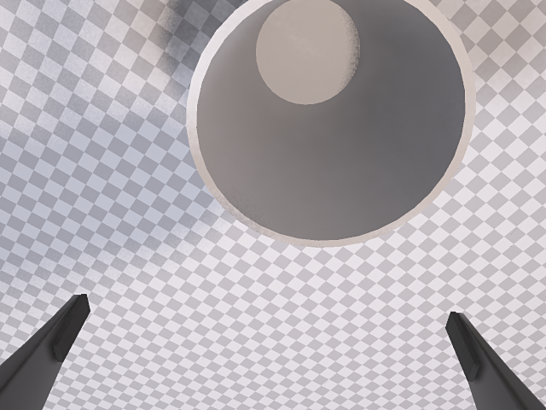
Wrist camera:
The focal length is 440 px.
> What's farther from the viewpoint: the point at (464, 254) or the point at (504, 43)? Use a full sentence.
Of the point at (464, 254) and the point at (504, 43), the camera is farther from the point at (464, 254).
> Please identify which of the cup at (330, 116) and the point at (283, 319) is nearest the camera. Use a full sentence.
Of the two, the cup at (330, 116) and the point at (283, 319), the one nearest the camera is the cup at (330, 116).
> what depth is the point at (122, 342) at
(Unit: cm) A rough figure will do. Tell me briefly.
The point at (122, 342) is at a depth of 34cm.
> Has the point at (72, 401) got more than 20cm of space between it and the camera? Write 1 for yes and 0 for no.
1
> Distance of the point at (542, 56) from the lens (cm)? A rough figure will do. Use a full sentence.
The z-distance from the camera to the point at (542, 56) is 23cm.
> Roughly how far is the point at (504, 43) from the point at (464, 254) in the actual scene (cm)? A rough figure will do. Use a full sentence.
In the real scene, the point at (504, 43) and the point at (464, 254) are separated by 13cm, point to point.
